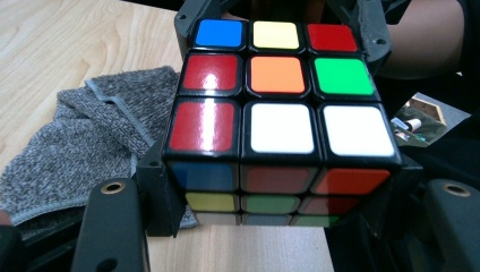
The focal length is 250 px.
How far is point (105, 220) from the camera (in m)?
0.06
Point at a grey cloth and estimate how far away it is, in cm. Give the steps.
Location: (85, 150)
Opposite edges: (25, 221), (145, 70)
Span in pixels = √((145 − 25)² + (221 − 70)²) = 193 px
Physical span ≈ 15.2 cm
Depth = focal length × physical span ÷ span in pixels = 250 × 15.2 ÷ 193 = 19.7 cm
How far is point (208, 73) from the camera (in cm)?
7.7
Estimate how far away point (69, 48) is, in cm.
29.7
